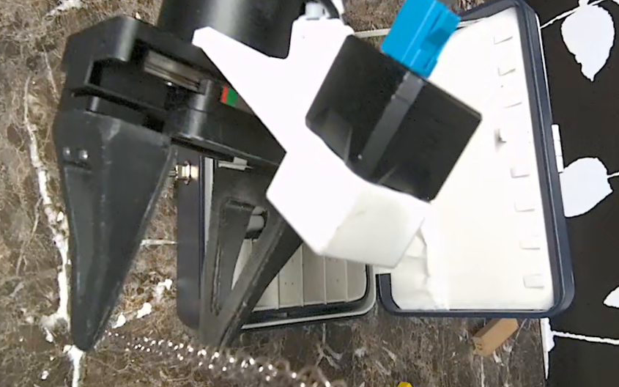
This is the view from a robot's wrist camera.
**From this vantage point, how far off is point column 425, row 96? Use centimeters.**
12.0 cm

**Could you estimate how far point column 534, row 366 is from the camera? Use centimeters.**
66.5 cm

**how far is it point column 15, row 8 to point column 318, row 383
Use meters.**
0.399 m

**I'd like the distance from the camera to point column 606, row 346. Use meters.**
0.623 m

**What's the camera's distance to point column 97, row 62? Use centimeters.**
15.8 cm

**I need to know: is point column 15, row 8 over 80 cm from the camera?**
no

